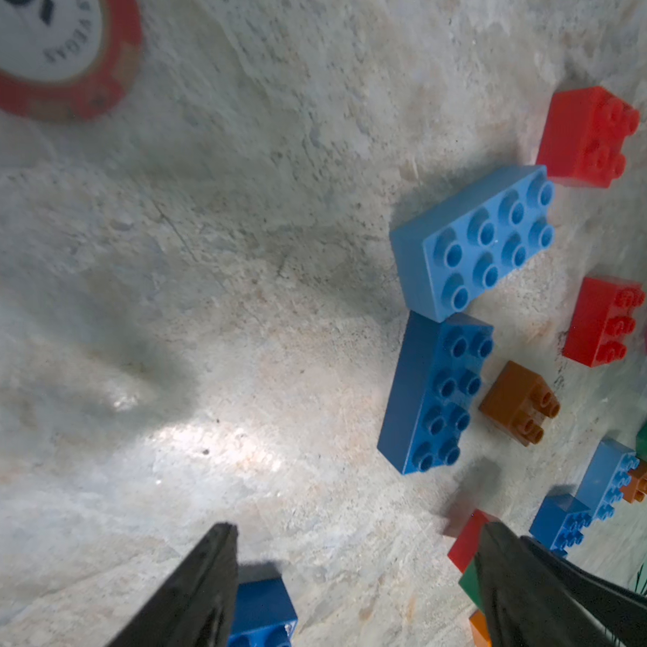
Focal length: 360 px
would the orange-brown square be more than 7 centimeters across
Nope
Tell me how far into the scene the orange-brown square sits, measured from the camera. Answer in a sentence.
The orange-brown square lies at roughly 19.2 centimeters from the camera.
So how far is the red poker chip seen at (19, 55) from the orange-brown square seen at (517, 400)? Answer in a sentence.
The 3D distance between the red poker chip and the orange-brown square comes to 21.1 centimeters.
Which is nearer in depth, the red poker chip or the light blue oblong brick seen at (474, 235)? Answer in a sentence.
Between the red poker chip and the light blue oblong brick seen at (474, 235), the one that comes first in depth is the red poker chip.
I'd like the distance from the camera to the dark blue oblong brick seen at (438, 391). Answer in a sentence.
From the lens, the dark blue oblong brick seen at (438, 391) is about 14.3 centimeters away.
